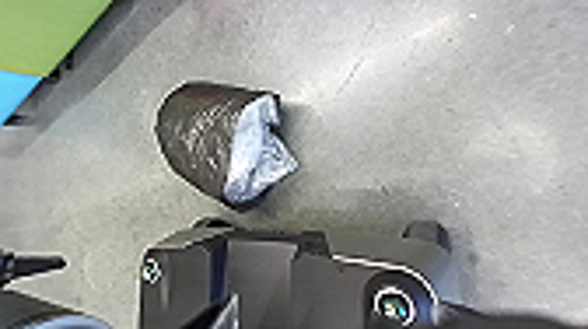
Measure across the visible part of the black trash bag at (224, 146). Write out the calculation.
Real size ≈ 31.1 cm
Edge pixels: (208, 86), (241, 204)
Size in the image = √((241 - 208)² + (204 - 86)²) = 123 px
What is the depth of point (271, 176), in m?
0.812
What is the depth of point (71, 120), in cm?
144.1
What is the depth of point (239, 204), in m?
0.835
